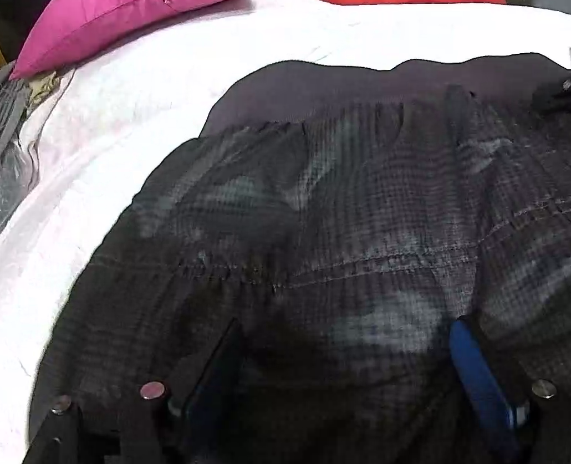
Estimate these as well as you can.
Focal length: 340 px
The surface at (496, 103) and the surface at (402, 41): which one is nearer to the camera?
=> the surface at (496, 103)
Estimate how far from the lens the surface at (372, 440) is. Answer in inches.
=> 3.5 inches
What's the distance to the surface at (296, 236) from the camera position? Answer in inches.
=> 6.2 inches
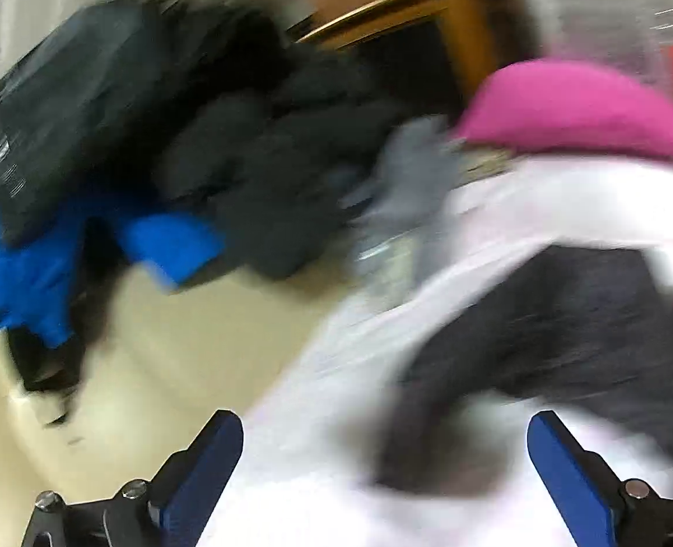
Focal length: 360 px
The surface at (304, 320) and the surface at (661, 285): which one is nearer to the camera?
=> the surface at (661, 285)
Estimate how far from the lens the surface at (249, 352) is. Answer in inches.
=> 16.3 inches
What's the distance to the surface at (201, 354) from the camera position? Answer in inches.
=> 15.1 inches
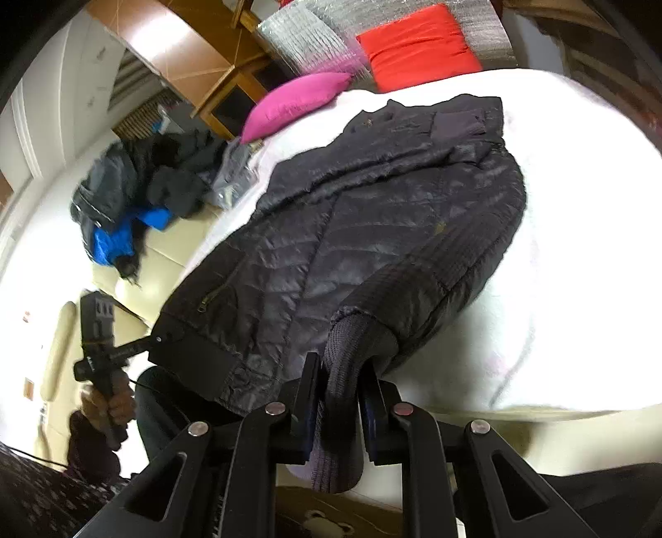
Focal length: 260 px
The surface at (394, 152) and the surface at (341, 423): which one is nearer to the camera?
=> the surface at (341, 423)
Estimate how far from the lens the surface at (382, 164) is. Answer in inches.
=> 12.7 inches
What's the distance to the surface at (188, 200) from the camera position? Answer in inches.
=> 28.8 inches
